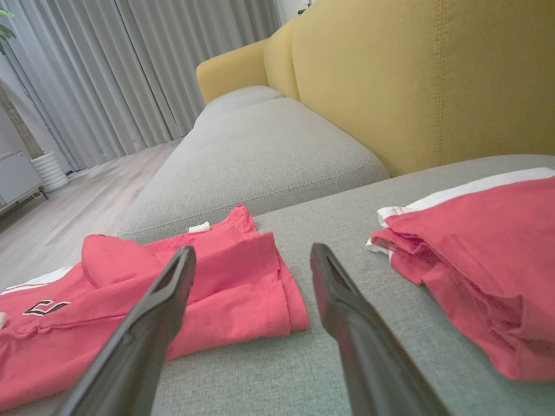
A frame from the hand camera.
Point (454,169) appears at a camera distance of 14 inches.
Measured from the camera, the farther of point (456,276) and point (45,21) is point (45,21).
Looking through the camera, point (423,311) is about 7 inches away.
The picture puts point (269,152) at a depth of 24 inches.
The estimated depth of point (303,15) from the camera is 47 inches.
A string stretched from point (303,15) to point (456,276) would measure 52 inches.
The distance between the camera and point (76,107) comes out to 125 inches.
